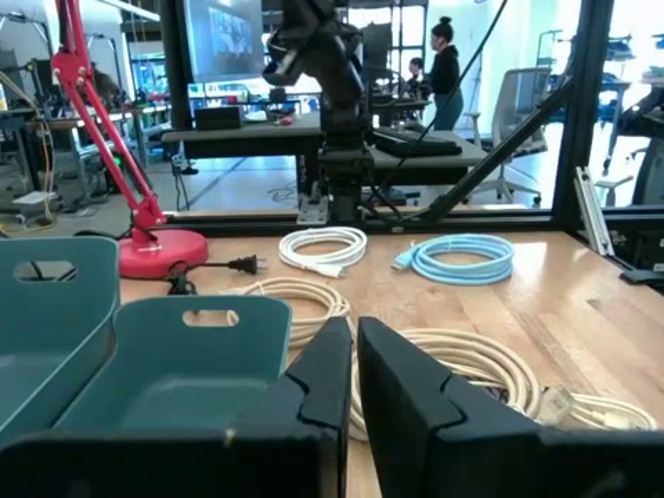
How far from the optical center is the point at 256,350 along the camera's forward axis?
0.375 m

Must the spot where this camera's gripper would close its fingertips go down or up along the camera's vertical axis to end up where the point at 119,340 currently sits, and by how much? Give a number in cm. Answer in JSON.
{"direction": "down", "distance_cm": 5.3}

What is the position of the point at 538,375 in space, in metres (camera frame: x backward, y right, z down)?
(-0.395, 0.178, 0.110)

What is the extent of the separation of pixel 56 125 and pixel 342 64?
3.182 meters

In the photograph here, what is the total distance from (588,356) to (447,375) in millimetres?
416

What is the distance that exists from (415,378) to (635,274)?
623 millimetres

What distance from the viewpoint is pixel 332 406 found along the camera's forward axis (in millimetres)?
65

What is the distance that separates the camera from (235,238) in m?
0.775

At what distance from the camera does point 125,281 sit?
1.867 feet

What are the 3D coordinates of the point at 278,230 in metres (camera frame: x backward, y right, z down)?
(-0.786, -0.095, -0.033)

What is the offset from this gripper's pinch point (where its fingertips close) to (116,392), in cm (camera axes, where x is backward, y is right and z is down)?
(-22.4, -17.0, 9.0)

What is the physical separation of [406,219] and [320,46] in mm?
318

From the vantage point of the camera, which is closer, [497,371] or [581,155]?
[497,371]

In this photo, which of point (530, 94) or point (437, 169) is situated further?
point (530, 94)

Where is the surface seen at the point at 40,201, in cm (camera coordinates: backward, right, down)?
(-307.4, -208.5, -34.2)

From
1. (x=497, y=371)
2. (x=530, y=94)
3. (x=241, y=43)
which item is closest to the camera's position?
(x=497, y=371)

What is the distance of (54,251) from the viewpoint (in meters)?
0.391

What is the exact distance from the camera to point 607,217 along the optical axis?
77.7 centimetres

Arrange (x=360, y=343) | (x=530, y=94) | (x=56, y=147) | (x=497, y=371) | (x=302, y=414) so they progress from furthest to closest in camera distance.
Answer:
(x=530, y=94)
(x=56, y=147)
(x=497, y=371)
(x=360, y=343)
(x=302, y=414)

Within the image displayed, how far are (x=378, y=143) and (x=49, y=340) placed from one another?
101.9 cm

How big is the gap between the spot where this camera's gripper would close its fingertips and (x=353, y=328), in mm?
359

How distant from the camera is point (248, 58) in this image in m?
1.332

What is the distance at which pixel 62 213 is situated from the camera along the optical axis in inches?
128.69

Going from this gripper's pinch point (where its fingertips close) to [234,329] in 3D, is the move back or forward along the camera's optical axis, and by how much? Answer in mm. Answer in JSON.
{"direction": "forward", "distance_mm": 263}

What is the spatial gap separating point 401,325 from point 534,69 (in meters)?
4.737

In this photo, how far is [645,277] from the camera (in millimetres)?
572

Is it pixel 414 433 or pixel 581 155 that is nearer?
pixel 414 433
